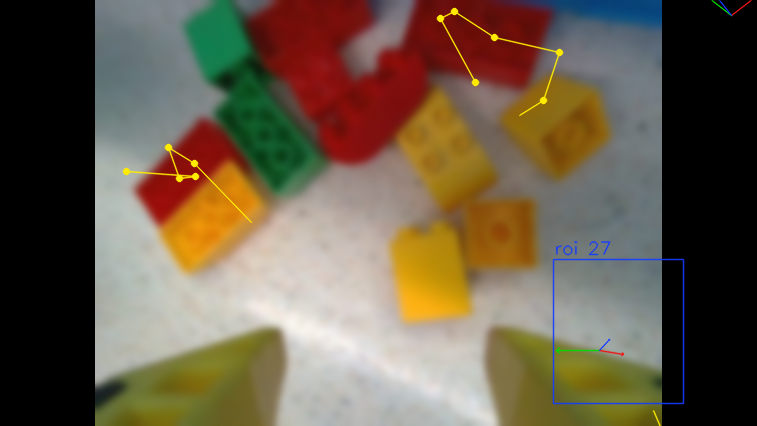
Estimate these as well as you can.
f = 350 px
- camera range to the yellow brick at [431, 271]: 15.5cm
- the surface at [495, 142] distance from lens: 18.1cm
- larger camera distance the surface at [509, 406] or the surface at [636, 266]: The surface at [636, 266]
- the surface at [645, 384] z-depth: 6.1cm
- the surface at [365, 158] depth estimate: 16.9cm
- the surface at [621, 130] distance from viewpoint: 16.7cm
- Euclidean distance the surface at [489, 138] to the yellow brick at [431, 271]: 7.8cm
